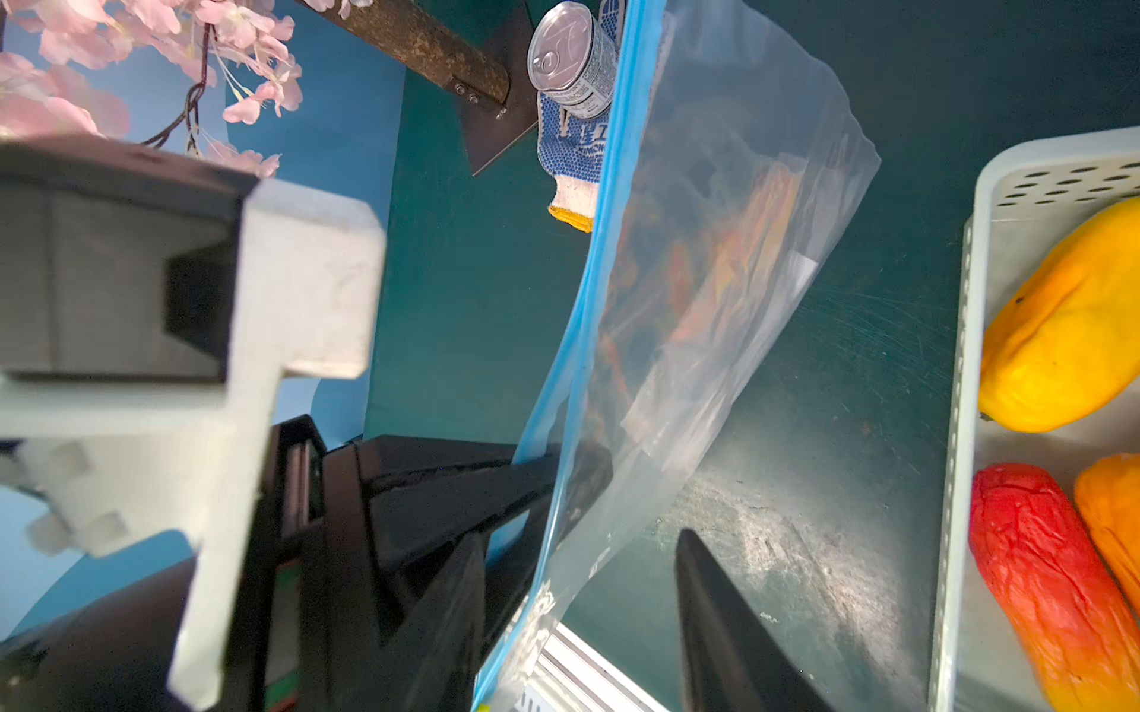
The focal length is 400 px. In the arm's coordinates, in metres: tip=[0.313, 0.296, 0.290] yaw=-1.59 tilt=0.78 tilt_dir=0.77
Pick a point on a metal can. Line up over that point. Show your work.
Metal can: at (573, 62)
Where the gripper would land: (772, 419)
Error right in the image: about -0.145 m
Error up in the image: about 0.293 m
Image right, in the arm's axes = (cos(yaw), sin(yaw)) = (cos(-1.59), sin(-1.59)) = (-0.019, -1.000)
Image up, in the arm's axes = (-sin(yaw), cos(yaw)) = (1.000, -0.019)
Move = error right * image right + error up * image up = -0.145 * (-0.019, -1.000) + 0.293 * (1.000, -0.019) = (0.296, 0.139) m
Target = tip + move = (0.313, 0.296) + (0.296, 0.139) = (0.609, 0.435) m
Distance to move = sqrt(0.296^2 + 0.139^2) = 0.327 m
Lined up before moving (within 0.02 m)? 0.327 >= 0.02, so no
